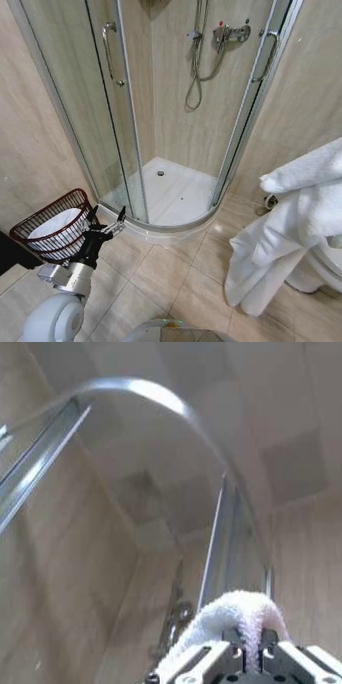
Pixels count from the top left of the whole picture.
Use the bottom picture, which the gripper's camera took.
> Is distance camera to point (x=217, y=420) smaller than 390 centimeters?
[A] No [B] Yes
[B] Yes
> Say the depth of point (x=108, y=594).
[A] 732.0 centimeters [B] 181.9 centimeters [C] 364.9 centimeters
[B] 181.9 centimeters
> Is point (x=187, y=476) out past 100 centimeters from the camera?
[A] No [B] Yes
[B] Yes
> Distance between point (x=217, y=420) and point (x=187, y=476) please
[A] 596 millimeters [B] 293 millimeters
[B] 293 millimeters
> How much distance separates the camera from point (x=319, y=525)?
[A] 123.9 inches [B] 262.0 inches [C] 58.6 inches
[C] 58.6 inches
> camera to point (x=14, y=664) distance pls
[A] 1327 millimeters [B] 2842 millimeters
[A] 1327 millimeters
